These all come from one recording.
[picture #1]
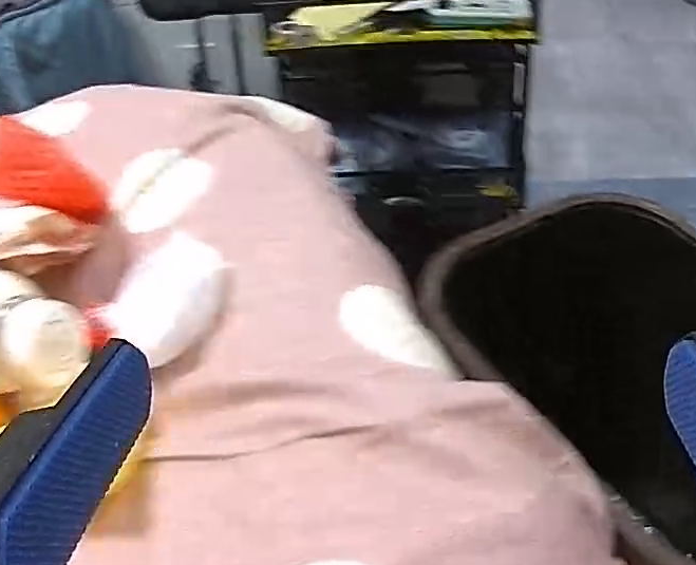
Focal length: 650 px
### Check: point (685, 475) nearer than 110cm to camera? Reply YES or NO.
YES.

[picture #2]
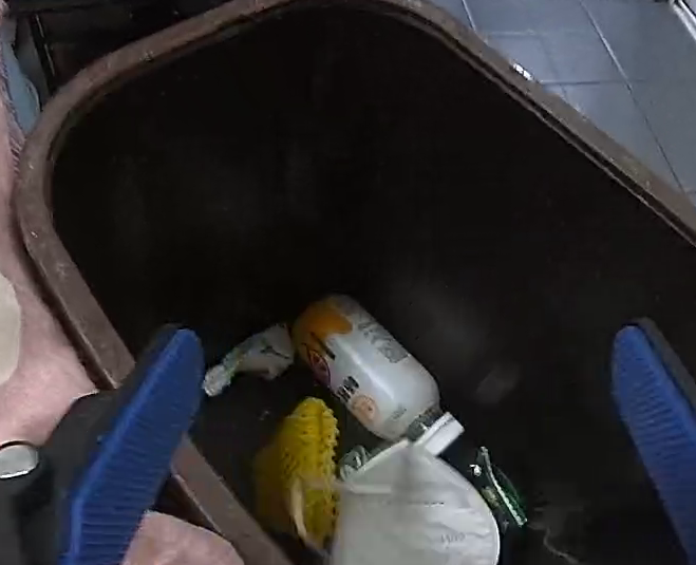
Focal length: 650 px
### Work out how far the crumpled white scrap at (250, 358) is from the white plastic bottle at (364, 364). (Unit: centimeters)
9.4

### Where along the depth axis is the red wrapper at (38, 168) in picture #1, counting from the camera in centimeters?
33.3

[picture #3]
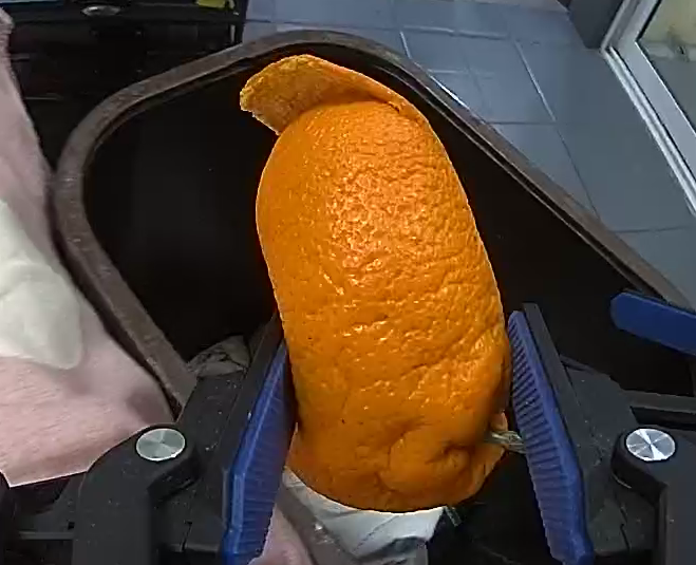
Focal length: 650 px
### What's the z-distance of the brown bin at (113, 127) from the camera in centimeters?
28.0

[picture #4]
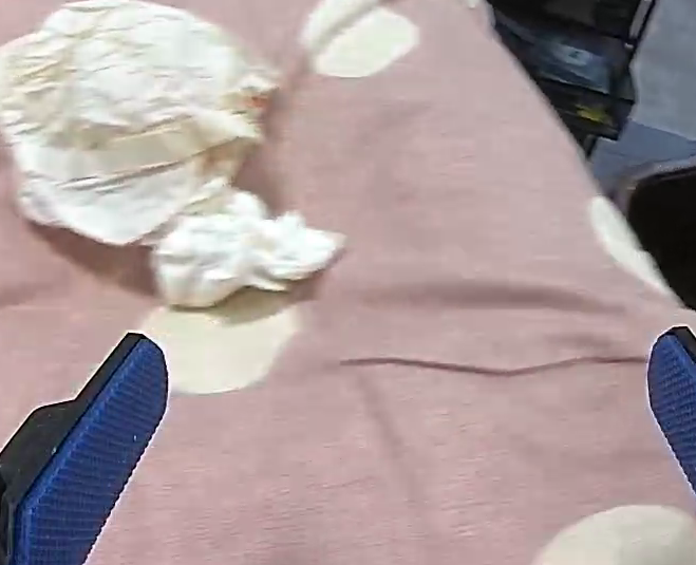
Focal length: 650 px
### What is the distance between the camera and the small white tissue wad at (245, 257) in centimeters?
25.9

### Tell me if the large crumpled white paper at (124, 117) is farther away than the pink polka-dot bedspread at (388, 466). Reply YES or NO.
YES.

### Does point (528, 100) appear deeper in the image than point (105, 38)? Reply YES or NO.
YES.

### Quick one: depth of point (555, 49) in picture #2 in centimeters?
127.8

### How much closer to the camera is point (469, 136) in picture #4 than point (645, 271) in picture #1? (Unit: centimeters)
15.7

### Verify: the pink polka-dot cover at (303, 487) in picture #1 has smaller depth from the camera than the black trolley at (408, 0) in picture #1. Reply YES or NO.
YES.

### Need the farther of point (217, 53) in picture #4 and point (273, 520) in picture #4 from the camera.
point (217, 53) in picture #4

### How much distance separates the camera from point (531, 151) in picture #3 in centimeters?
130.0

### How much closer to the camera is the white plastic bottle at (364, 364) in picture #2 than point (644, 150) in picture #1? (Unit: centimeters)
149.9

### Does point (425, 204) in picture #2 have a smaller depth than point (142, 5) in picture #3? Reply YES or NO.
YES.

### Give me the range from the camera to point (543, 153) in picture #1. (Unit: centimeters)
201.9

